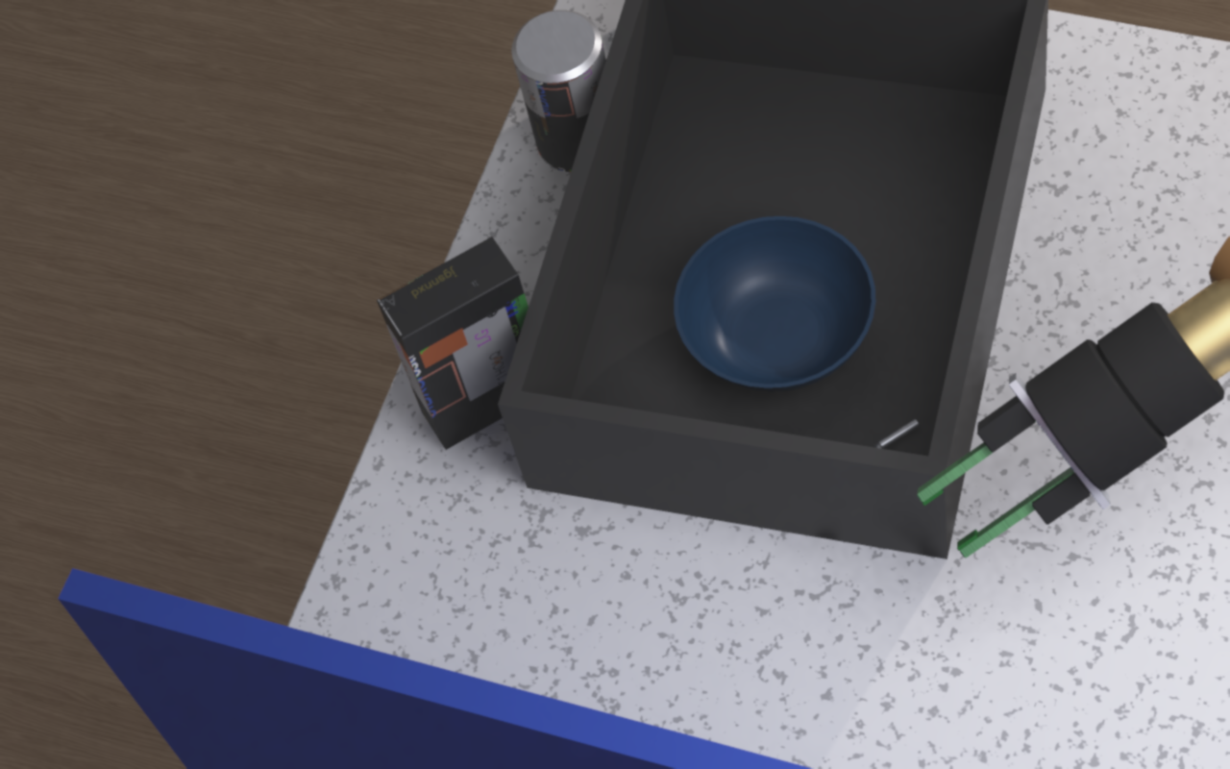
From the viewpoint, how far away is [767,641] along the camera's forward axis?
5.463 ft

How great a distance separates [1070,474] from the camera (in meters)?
1.508

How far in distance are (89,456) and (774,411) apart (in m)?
1.222

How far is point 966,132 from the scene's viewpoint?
1.849 m

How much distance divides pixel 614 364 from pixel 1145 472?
0.383m

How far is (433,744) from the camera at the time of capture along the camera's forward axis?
1.412 m

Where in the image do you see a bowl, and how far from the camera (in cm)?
(774, 303), 179.0 cm

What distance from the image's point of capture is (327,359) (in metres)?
2.775

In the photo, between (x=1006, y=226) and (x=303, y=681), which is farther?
(x=1006, y=226)

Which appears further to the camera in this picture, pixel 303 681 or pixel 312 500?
pixel 312 500

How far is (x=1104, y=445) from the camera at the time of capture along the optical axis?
147.0cm

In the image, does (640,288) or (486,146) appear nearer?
(640,288)

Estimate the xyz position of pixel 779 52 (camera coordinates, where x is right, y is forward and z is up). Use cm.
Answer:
(12.6, 188.4, 25.3)

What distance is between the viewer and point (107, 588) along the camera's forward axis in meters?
1.409

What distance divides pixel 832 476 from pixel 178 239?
4.750 feet

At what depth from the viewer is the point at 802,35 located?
6.096 ft

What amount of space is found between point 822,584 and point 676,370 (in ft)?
0.656

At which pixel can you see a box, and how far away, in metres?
(458, 337), 1.673 metres

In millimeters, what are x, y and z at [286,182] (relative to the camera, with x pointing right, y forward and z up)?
(-386, 2907, 238)
